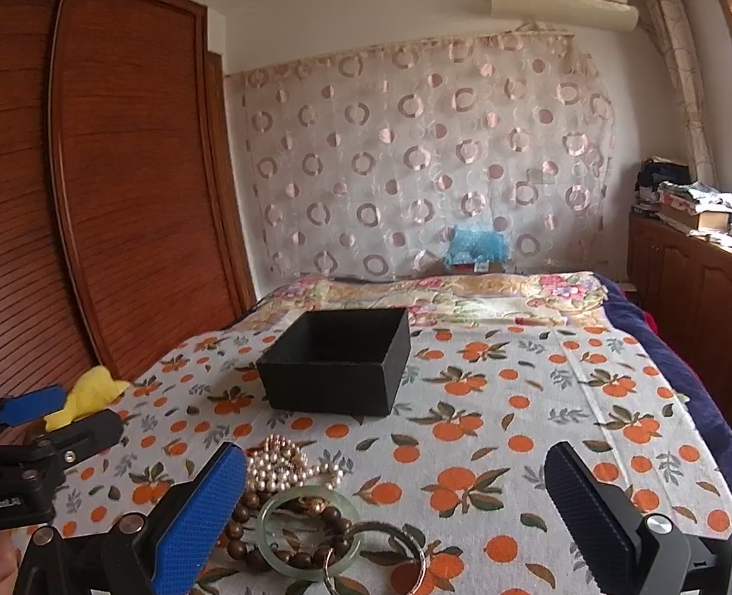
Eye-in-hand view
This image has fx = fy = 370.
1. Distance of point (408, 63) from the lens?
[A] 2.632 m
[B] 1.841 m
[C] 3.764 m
[B]
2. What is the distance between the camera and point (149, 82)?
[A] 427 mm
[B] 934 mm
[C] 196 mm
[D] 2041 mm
[B]
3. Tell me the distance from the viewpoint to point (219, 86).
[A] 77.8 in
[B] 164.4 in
[A]
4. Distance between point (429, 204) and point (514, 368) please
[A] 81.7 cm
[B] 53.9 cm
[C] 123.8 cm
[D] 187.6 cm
[D]
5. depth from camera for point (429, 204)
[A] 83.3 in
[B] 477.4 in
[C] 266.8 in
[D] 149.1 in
[A]
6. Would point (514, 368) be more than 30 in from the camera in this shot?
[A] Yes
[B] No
[B]
